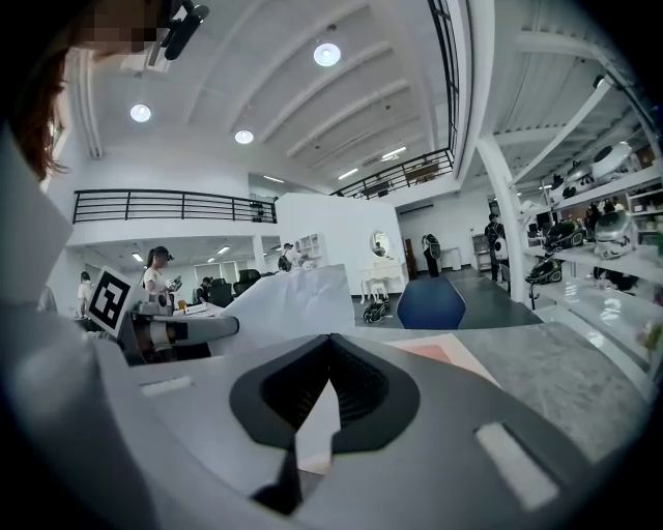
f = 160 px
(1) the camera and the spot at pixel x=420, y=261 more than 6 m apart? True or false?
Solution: false
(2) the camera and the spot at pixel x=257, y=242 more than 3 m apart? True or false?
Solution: true
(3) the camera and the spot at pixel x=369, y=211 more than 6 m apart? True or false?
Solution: false
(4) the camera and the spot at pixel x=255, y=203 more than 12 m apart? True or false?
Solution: false
